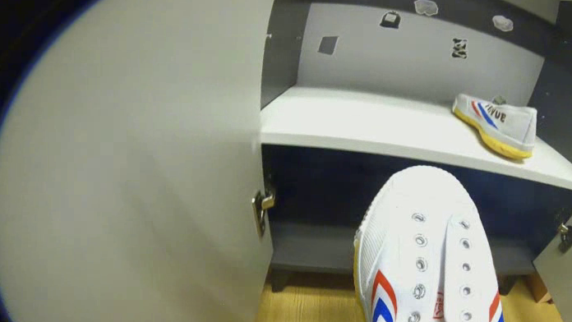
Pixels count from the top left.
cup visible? No.
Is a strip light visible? No.
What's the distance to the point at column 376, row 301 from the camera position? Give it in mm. About 100 millimeters.
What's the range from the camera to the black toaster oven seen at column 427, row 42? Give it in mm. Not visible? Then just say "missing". missing
